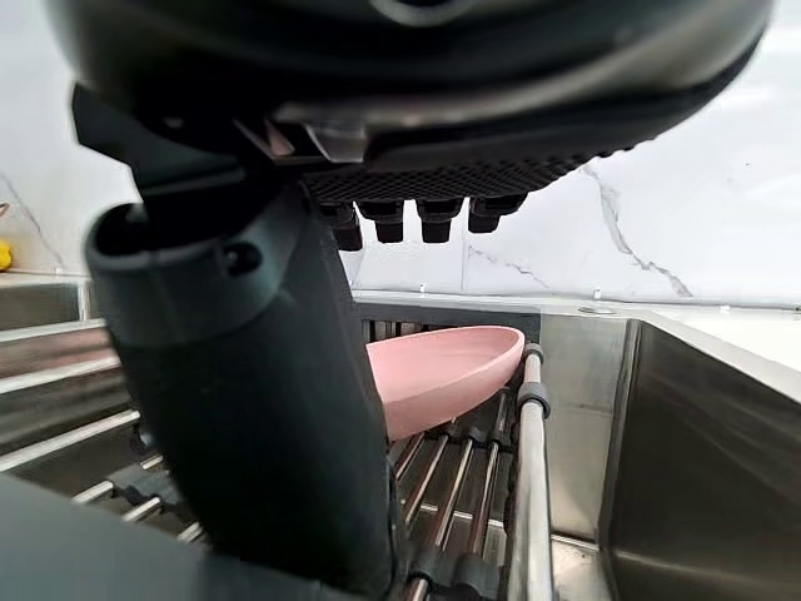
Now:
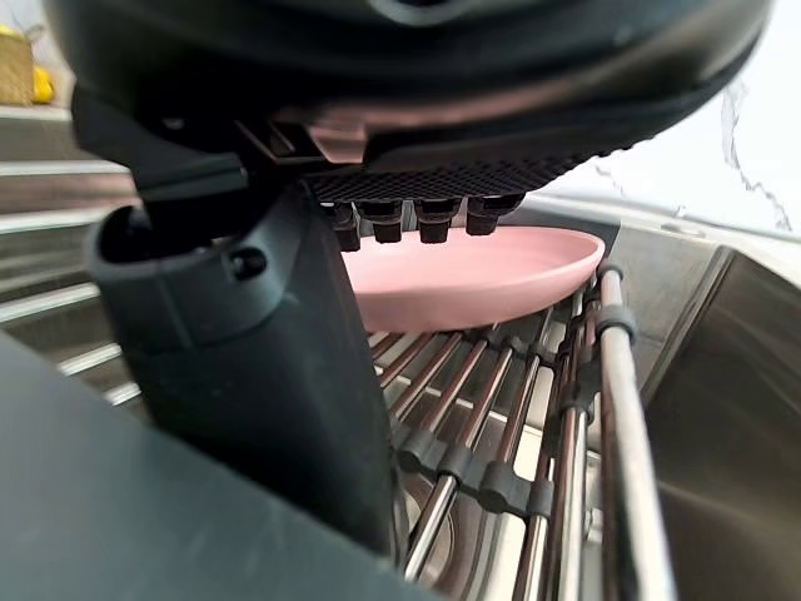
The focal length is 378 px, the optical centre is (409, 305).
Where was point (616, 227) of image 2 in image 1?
[538, 316]
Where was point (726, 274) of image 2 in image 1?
[641, 343]
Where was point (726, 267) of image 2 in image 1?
[639, 337]
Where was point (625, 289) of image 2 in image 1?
[563, 369]
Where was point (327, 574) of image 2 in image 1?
out of view
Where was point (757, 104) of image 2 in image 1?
[629, 202]
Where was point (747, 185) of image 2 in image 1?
[642, 266]
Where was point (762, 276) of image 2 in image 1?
[668, 339]
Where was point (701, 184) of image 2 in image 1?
[605, 270]
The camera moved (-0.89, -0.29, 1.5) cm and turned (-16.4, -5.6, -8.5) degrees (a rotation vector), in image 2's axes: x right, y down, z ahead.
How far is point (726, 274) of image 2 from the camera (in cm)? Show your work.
Same point in image 1: (641, 343)
Lens distortion: small
Without the rotation = (641, 343) rotated by (16.4, 5.6, 8.5) degrees = (694, 273)
Parallax in x = 694 - 726 = -32 px
Pixels from centre = 694 - 409 = 285 px
Depth = (focal length · move right - pixels from centre · move ahead) / parallax = (378 · (-0.89) - 285 · 1.5) / (-32) = (-336.42 - 427.5) / (-32) = -763.92 / (-32) = 23.9 cm
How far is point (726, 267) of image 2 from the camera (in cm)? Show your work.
Same point in image 1: (639, 337)
Lens distortion: small
Without the rotation = (639, 337) rotated by (16.4, 5.6, 8.5) degrees = (694, 266)
Parallax in x = 694 - 726 = -32 px
Pixels from centre = 694 - 409 = 285 px
Depth = (focal length · move right - pixels from centre · move ahead) / parallax = (378 · (-0.89) - 285 · 1.5) / (-32) = (-336.42 - 427.5) / (-32) = -763.92 / (-32) = 23.9 cm
